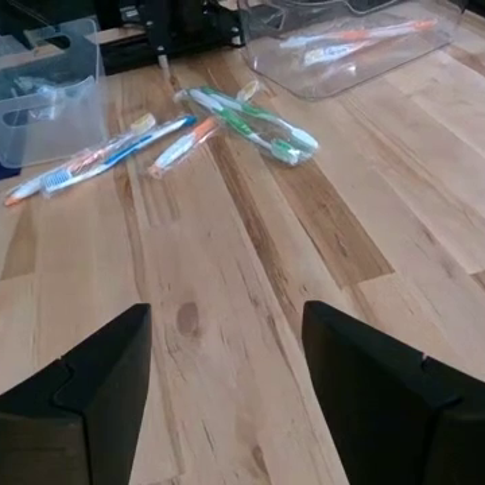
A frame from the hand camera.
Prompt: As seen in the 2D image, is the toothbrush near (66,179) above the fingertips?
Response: yes

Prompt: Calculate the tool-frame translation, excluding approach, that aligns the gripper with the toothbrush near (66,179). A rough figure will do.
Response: left by 143 mm; down by 42 mm

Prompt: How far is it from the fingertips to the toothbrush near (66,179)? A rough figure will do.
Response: approximately 377 mm

